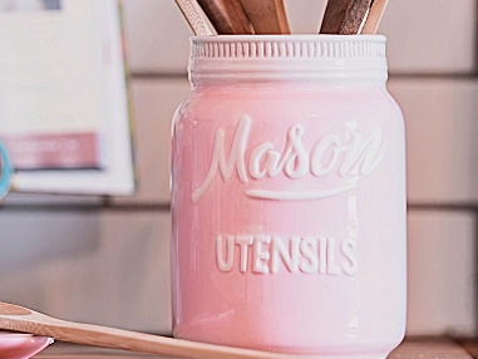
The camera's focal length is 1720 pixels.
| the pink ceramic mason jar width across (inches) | 5.1 |
